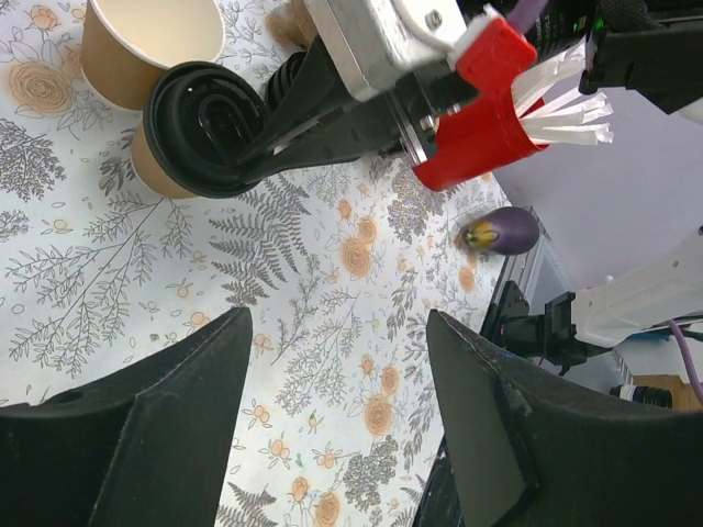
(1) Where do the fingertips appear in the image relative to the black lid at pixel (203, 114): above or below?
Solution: Below.
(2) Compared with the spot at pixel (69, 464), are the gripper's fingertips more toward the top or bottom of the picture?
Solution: Top.
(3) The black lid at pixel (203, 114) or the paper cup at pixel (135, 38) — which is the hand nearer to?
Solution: The black lid.
